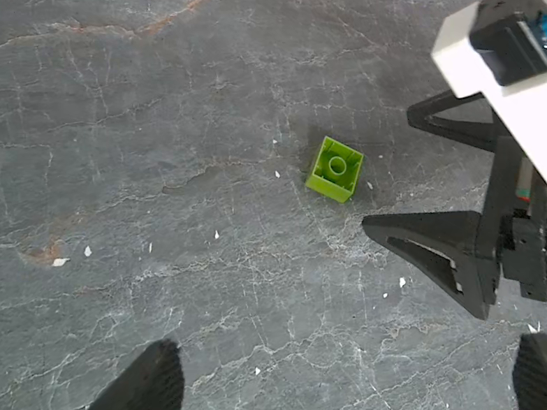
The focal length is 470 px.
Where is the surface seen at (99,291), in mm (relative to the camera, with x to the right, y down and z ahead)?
(-94, 42, 299)

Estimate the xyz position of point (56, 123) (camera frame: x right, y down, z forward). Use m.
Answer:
(-0.135, -0.052, 0.322)

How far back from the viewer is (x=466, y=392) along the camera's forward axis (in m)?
0.325

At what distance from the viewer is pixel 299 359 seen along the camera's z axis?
31.0 cm

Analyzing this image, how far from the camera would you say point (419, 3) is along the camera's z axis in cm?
43.7

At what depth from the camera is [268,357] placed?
30.7cm

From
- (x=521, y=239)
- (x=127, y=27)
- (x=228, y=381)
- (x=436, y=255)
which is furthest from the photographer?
(x=127, y=27)

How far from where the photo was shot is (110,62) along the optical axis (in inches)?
13.52

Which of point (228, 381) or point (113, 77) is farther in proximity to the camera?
point (113, 77)

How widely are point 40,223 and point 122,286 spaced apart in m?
0.059

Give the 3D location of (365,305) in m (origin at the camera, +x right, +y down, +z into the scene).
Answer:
(0.065, 0.061, 0.329)

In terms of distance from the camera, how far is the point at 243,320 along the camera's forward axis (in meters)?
0.310

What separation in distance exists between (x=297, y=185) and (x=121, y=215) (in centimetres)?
11.5

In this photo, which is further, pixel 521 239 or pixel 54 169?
pixel 54 169

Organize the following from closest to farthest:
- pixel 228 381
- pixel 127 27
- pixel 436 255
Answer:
1. pixel 436 255
2. pixel 228 381
3. pixel 127 27

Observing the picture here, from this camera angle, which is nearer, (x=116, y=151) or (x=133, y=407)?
(x=133, y=407)

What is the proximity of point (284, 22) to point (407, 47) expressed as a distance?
120 millimetres

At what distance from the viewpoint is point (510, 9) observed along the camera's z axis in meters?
0.168

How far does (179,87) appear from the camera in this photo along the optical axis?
349mm

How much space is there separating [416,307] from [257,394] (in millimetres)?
118

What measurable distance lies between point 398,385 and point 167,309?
15.1 centimetres

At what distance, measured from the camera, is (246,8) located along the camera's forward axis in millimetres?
384

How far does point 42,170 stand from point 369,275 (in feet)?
0.713
